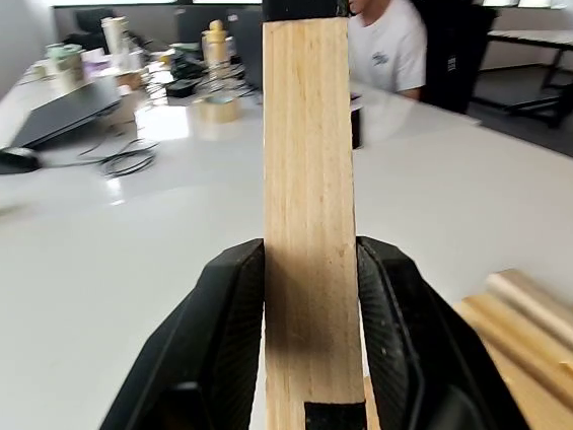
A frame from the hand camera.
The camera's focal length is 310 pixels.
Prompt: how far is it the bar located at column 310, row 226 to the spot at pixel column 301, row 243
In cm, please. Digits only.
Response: 0.6

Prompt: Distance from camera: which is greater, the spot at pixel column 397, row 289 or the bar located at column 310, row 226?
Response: bar located at column 310, row 226

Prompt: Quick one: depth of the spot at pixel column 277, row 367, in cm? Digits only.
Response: 8.7

